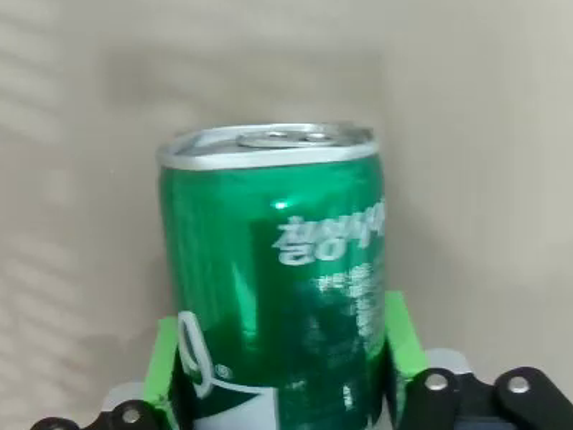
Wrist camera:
Is pixel (x=88, y=166) more than 24 centimeters from where the picture was taken? Return JSON.

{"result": false}

Along the viewing direction, how far away is the can at (x=277, y=301)? Measure in cm. Roughly is fine. Return JSON.

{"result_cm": 10}

What distance separates pixel (x=404, y=72) from the camera? Measure in cm. Roughly is fine. Return JSON.

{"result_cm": 14}

Please tell me the depth of pixel (x=405, y=272) as seen from the camera. Measure in cm. Roughly is fine. Return JSON.

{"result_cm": 16}

Range to pixel (x=234, y=396)? Measure in cm. Roughly is fine. Return JSON.

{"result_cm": 11}

Tell me how far it is between pixel (x=88, y=166) and the can at (x=277, y=301). Measure in cm. Roughly is fine. Return JSON.

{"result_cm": 8}

Which is at less depth: pixel (x=300, y=17) or pixel (x=410, y=259)? Return JSON.

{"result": "pixel (x=300, y=17)"}

What depth does the camera see pixel (x=289, y=273) at? Measure in cm. Roughly is fine. Return JSON.

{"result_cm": 10}

